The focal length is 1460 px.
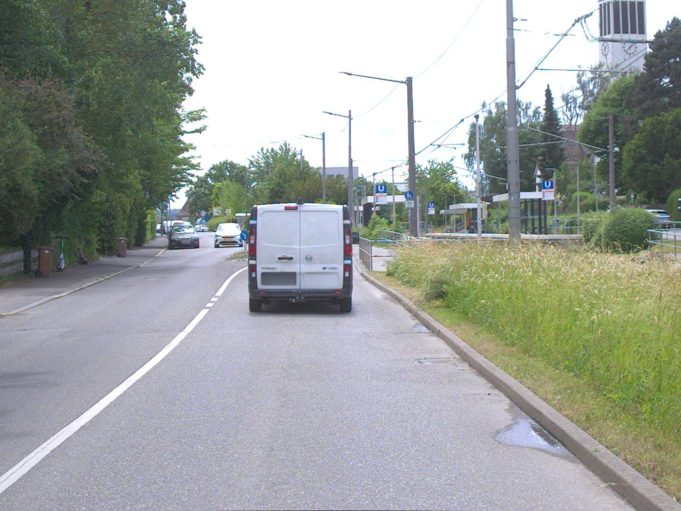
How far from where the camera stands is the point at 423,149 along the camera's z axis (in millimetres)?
75324

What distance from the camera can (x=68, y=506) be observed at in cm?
793

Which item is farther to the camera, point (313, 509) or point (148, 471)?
point (148, 471)

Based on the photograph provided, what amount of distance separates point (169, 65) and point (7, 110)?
14.9 metres

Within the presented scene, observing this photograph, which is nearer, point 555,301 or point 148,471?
point 148,471

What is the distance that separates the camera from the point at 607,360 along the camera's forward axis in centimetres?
1250

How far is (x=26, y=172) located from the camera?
36653 millimetres

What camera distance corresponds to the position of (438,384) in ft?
46.6

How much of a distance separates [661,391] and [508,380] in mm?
3252

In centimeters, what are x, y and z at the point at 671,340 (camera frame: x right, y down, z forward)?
(276, 70, 1218)

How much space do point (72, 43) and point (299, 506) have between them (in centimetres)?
4007

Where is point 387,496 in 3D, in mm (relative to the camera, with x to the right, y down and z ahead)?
(273, 1380, 8423)

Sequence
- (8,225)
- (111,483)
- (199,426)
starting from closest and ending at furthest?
(111,483), (199,426), (8,225)

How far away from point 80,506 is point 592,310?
27.6ft

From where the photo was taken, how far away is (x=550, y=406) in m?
11.6

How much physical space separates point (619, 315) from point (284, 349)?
4.98 metres

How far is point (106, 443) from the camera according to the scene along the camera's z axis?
33.8 ft

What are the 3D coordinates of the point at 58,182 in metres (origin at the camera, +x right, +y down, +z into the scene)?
(-7.97, -2.04, 41.11)

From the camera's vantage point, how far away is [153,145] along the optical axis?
61.4 meters

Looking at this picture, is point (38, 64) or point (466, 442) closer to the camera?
point (466, 442)

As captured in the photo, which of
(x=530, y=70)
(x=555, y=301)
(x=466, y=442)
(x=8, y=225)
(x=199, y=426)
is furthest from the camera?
(x=530, y=70)

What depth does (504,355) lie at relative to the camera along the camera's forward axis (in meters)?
15.9

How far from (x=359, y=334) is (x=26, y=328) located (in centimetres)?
620
